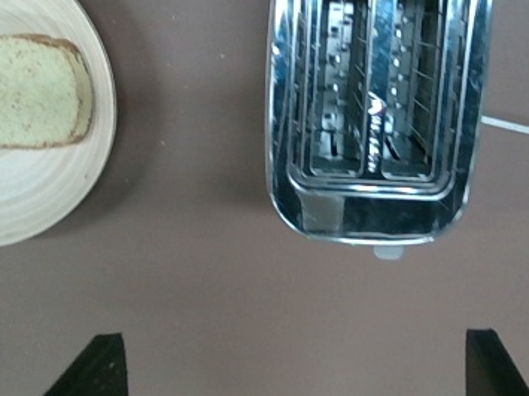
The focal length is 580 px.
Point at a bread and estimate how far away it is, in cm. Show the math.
Location: (18, 88)
Endpoints: (14, 35), (18, 148)
Size in pixels = √((18 − 14)² + (148 − 35)²) = 113 px
Real size ≈ 10.9 cm
Distance from the camera = focal length × real size ÷ size in pixels = 580 × 10.9 ÷ 113 = 55.9 cm
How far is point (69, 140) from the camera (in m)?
0.555
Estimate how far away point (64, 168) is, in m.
0.568
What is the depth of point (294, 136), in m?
0.413
